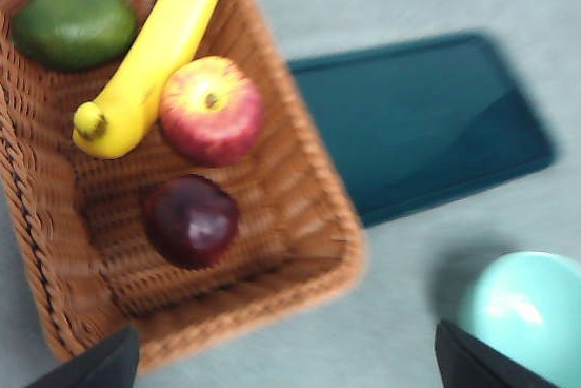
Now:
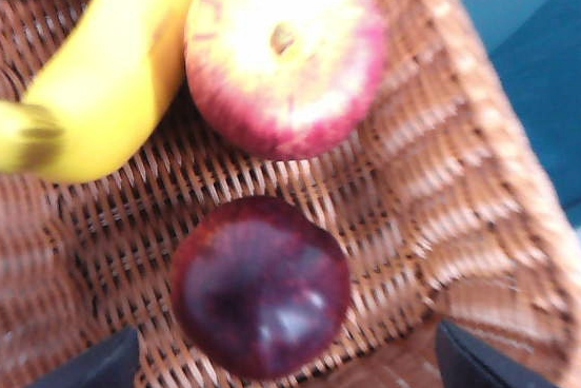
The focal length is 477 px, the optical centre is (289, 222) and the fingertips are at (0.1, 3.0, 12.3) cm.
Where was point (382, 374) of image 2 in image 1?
[258, 285]
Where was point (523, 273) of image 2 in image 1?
[326, 225]
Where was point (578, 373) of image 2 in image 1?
[345, 264]
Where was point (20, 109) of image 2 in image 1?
[98, 107]
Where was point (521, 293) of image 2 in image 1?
[325, 235]
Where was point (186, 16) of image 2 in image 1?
[164, 87]
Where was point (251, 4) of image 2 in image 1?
[197, 83]
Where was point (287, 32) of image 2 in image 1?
[213, 97]
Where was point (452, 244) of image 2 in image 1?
[297, 219]
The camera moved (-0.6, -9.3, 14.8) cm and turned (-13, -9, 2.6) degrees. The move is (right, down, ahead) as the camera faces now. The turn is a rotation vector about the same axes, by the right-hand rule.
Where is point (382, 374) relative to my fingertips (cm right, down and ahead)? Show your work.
Same point in image 1: (258, 285)
Lens distortion: small
Without the rotation = (258, 285) rotated by (13, 9, -2.6) degrees = (334, 176)
Parallax in y = 176 - 374 = -198 px
Pixels from centre = 176 - 222 = -46 px
Depth = (focal length × move down - pixels from centre × move ahead) / parallax = (477 × (-9.3) - (-46) × 14.8) / (-198) = (-4436.1 - (-680.8)) / (-198) = -3755.3 / (-198) = 19.0 cm
Right of the camera = (x - centre x) × depth / focal length = (382 - 289) × 19.0 / 477 = 3.7 cm
Down from the camera = (y - centre y) × depth / focal length = (374 - 222) × 19.0 / 477 = 6.1 cm
Offset = (right, down, depth) - fingertips = (3.7, 6.1, 19.0) - (0.1, 3.0, 12.3) = (3.6, 3.1, 6.7) cm
Between the fingers? no
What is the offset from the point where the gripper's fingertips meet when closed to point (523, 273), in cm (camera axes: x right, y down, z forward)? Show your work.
Same point in image 1: (326, 225)
Lens distortion: small
Without the rotation = (326, 225) rotated by (13, 9, -2.6) degrees = (403, 110)
Parallax in y = 110 - 273 = -163 px
Pixels from centre = 110 - 222 = -112 px
Depth = (focal length × move down - pixels from centre × move ahead) / parallax = (477 × (-9.3) - (-112) × 14.8) / (-163) = (-4436.1 - (-1657.6)) / (-163) = -2778.5 / (-163) = 17.0 cm
Right of the camera = (x - centre x) × depth / focal length = (523 - 289) × 17.0 / 477 = 8.3 cm
Down from the camera = (y - centre y) × depth / focal length = (273 - 222) × 17.0 / 477 = 1.8 cm
Offset = (right, down, depth) - fingertips = (8.3, 1.8, 17.0) - (0.1, 3.0, 12.3) = (8.2, -1.2, 4.7) cm
Between the fingers? no
